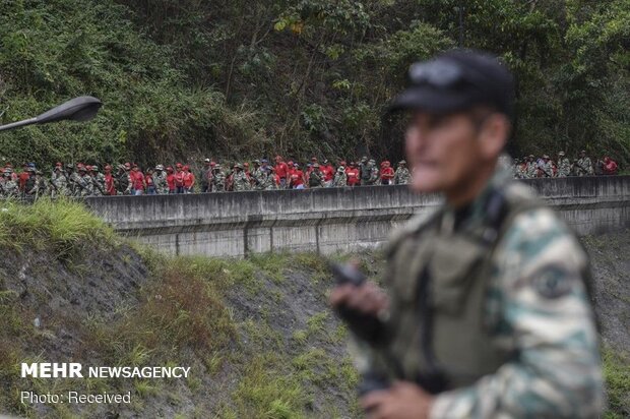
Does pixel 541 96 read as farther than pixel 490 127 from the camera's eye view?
Yes

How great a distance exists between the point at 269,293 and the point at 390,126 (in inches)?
618

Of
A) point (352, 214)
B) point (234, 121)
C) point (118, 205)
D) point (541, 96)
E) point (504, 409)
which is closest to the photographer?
point (504, 409)

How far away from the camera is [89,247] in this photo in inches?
781

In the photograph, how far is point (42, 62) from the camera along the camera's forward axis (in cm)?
2941

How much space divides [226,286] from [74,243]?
436 centimetres

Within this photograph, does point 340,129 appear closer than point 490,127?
No

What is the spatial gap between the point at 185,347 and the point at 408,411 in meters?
17.5

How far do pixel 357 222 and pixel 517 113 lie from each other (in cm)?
1342

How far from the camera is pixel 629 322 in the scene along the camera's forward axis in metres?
30.7

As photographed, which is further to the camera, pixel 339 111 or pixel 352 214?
pixel 339 111

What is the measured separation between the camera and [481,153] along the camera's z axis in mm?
2637

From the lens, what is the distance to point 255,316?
22531 mm

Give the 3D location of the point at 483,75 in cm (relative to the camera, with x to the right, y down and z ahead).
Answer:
(41, -33, 261)

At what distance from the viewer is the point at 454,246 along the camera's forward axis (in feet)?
8.50

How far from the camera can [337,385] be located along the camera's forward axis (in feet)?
71.9

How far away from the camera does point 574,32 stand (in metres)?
34.0

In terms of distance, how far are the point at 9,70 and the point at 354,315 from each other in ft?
92.0

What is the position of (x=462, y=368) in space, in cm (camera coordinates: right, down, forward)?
(36, 38, 256)

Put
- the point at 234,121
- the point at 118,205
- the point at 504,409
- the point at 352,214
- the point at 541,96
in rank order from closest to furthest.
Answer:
1. the point at 504,409
2. the point at 118,205
3. the point at 352,214
4. the point at 234,121
5. the point at 541,96

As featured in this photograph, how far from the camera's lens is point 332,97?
38.0 meters

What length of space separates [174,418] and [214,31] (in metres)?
19.8

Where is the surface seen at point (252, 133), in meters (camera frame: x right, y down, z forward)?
(-1.98, -2.40, 33.66)
